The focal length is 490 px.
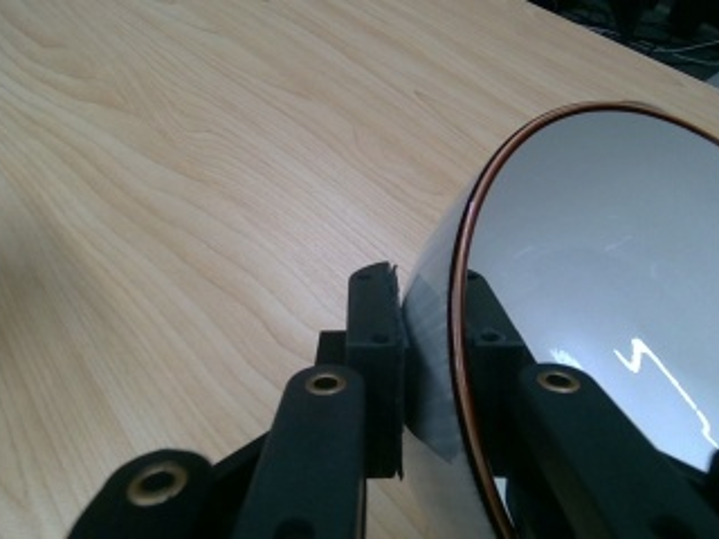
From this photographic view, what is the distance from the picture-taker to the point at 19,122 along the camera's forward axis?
1.003 feet

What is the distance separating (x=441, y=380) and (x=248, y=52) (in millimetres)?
350

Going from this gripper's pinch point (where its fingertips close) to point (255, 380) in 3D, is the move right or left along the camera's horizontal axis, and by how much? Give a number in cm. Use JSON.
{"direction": "left", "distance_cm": 5.6}

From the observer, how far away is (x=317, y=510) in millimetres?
49

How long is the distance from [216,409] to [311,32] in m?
0.304

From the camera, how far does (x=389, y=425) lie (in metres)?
0.078

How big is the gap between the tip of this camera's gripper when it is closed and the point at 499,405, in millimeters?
41

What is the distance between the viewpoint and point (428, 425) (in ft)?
0.262

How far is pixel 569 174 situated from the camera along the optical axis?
0.432ft

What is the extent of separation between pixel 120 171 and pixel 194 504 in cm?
27.0

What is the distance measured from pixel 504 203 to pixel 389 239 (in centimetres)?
12.4

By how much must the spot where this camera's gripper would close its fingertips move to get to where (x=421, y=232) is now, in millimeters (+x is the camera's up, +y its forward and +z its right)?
(26, 148, 21)

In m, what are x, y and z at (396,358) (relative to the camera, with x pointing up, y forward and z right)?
(-0.014, 0.076, 0.006)

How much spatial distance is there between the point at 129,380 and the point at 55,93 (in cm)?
22.6

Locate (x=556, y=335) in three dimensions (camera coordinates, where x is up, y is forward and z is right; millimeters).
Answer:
(-23, 164, 67)

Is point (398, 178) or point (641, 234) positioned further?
point (398, 178)

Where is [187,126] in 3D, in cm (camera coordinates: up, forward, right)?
(8.9, 30.8, -10.7)

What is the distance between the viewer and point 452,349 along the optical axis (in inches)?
2.96

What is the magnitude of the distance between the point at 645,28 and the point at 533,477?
1992 millimetres

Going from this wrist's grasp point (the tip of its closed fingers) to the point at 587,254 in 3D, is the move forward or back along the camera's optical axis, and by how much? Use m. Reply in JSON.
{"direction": "forward", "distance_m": 0.047}

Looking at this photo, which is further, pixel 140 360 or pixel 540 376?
pixel 140 360

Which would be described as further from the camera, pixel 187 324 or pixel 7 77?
pixel 7 77

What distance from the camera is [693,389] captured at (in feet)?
0.508

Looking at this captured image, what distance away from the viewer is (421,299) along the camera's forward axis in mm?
90

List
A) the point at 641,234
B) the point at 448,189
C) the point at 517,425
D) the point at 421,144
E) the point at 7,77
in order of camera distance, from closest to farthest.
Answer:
1. the point at 517,425
2. the point at 641,234
3. the point at 448,189
4. the point at 421,144
5. the point at 7,77

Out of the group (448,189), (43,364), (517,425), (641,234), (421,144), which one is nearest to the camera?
(517,425)

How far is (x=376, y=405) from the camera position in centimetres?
7.7
